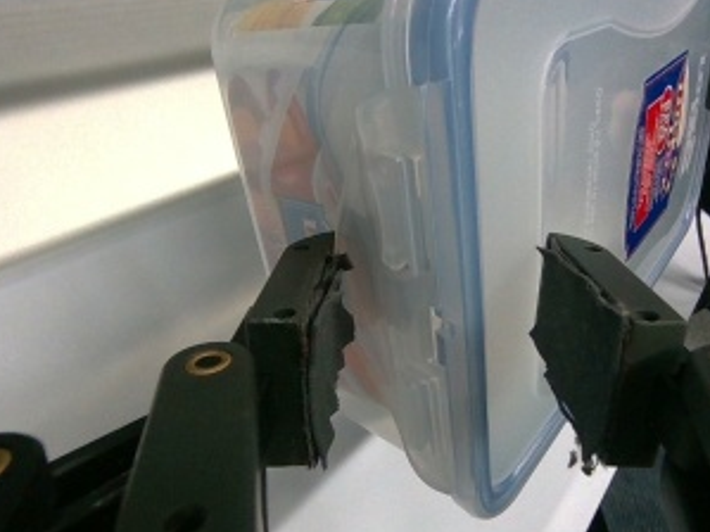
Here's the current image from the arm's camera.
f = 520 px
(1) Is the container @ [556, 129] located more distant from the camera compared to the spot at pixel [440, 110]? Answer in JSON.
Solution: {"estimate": true}
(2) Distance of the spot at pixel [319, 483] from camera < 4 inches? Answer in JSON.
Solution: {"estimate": false}
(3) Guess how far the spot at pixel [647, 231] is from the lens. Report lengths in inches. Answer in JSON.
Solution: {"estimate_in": 7.7}
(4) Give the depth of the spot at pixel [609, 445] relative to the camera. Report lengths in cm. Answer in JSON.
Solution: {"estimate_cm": 7.7}
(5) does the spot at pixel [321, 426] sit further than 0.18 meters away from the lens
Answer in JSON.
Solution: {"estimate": false}
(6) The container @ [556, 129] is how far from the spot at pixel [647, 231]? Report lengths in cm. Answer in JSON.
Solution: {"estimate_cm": 10.8}
